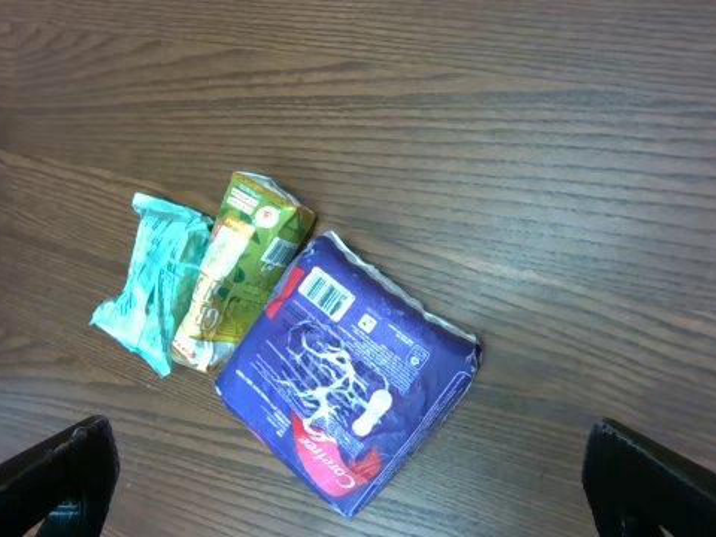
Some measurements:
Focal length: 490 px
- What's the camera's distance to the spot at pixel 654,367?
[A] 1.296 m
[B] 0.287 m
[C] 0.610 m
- [B] 0.287 m
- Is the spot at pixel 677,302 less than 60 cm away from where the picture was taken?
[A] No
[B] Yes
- [B] Yes
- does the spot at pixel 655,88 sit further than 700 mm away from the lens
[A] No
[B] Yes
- [A] No
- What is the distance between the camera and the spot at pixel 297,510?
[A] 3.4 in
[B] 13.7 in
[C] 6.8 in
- [B] 13.7 in
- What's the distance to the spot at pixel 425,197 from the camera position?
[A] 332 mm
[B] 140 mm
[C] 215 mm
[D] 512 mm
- [A] 332 mm
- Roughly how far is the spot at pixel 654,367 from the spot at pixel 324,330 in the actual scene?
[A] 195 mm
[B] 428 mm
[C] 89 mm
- [A] 195 mm
